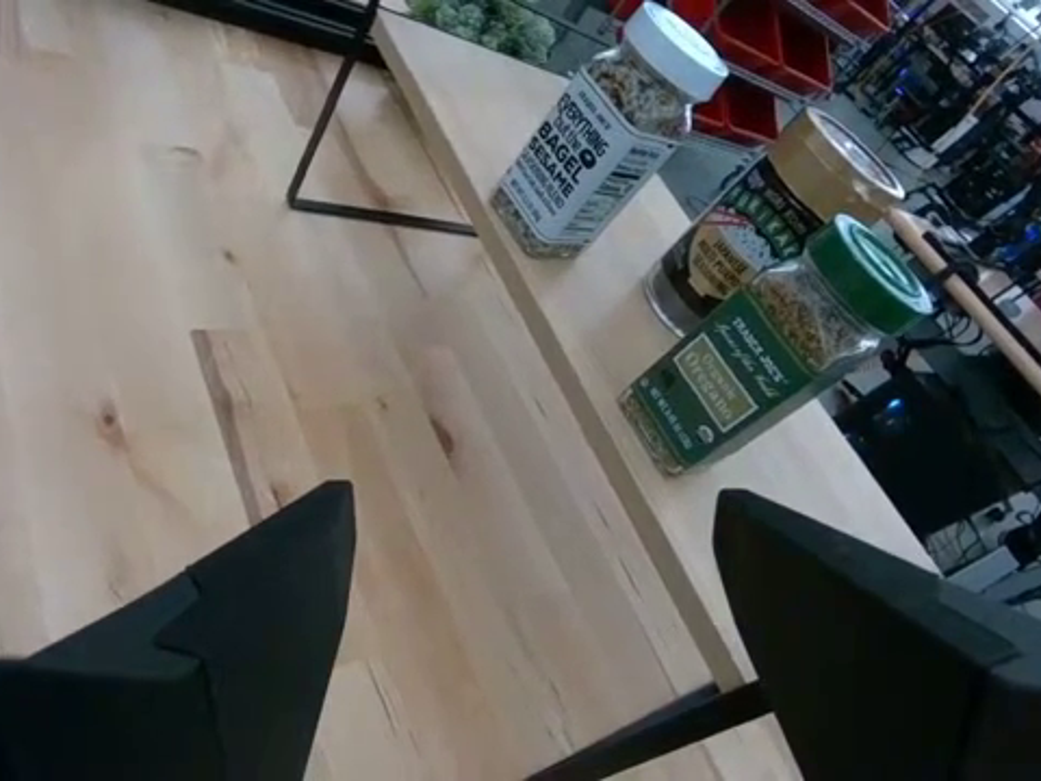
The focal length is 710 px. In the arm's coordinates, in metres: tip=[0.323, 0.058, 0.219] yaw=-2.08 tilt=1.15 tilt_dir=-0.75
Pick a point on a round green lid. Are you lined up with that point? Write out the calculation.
Round green lid: pixel (872, 280)
Going straight down, the gripper lands: below the picture
Error right in the picture ≈ 0.124 m
Error up in the picture ≈ 0.116 m
Picture right, in the arm's axes = (cos(yaw), sin(yaw)) = (cos(-2.08), sin(-2.08)) = (-0.487, -0.873)
Picture up, in the arm's axes = (-sin(yaw), cos(yaw)) = (0.873, -0.487)
Move = error right × picture right + error up × picture up = 0.124 × (-0.487, -0.873) + 0.116 × (0.873, -0.487) = (0.041, -0.165) m
Target = tip + move = (0.323, 0.058) + (0.041, -0.165) = (0.364, -0.107) m
Distance to move = √(0.041² + (-0.165)²) = 0.170 m
Lined up (within 0.02 m)? 0.170 ≥ 0.02, so no
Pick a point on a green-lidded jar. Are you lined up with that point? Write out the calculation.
Green-lidded jar: pixel (805, 322)
Going straight down, the gripper lands: below the picture
Error right in the picture ≈ 0.121 m
Error up in the picture ≈ 0.118 m
Picture right, in the arm's axes = (cos(yaw), sin(yaw)) = (cos(-2.08), sin(-2.08)) = (-0.487, -0.873)
Picture up, in the arm's axes = (-sin(yaw), cos(yaw)) = (0.873, -0.487)
Move = error right × picture right + error up × picture up = 0.121 × (-0.487, -0.873) + 0.118 × (0.873, -0.487) = (0.044, -0.163) m
Target = tip + move = (0.323, 0.058) + (0.044, -0.163) = (0.367, -0.105) m
Distance to move = √(0.044² + (-0.163)²) = 0.169 m
Lined up (within 0.02 m)? 0.169 ≥ 0.02, so no
